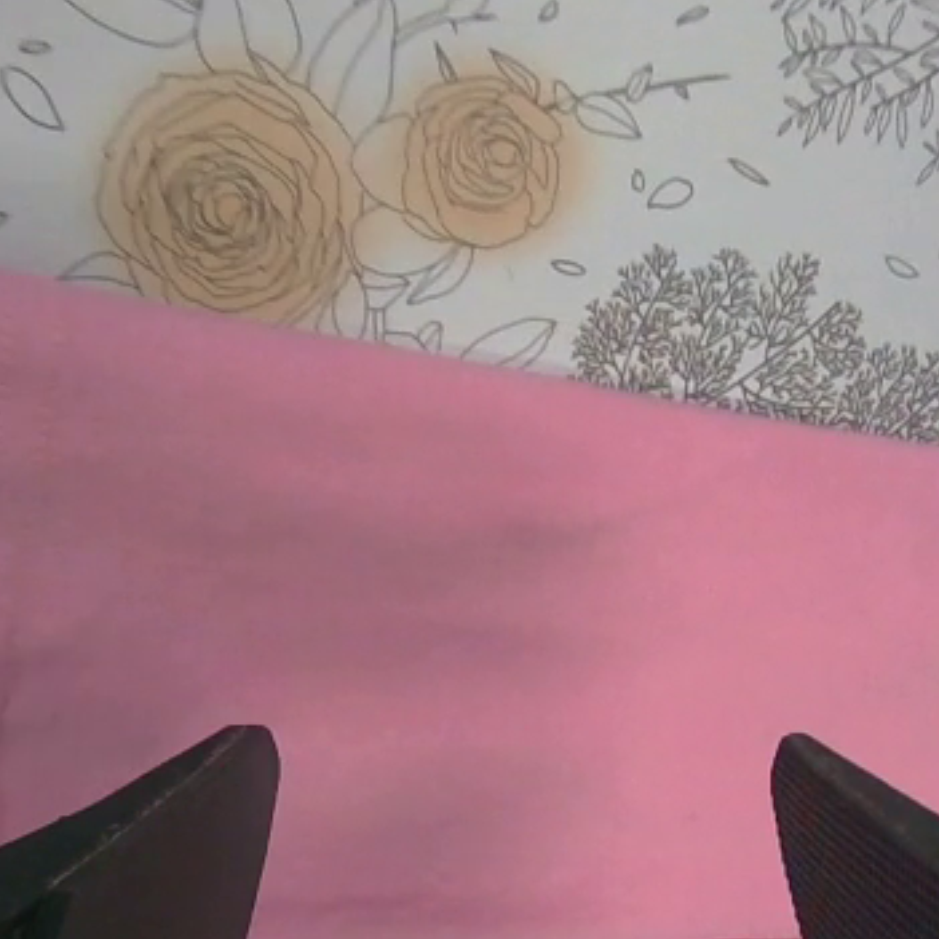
Q1. Sideways, where's the pink cloth at (531, 616) compared to the fingertips (inches)? Return JSON. Use signs: + is right.
A1. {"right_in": 0.1}

Q2. What's the along-axis gap between the gripper tips and the pink cloth at (531, 616) (inches)? Return JSON.
A2. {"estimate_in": 1.8}

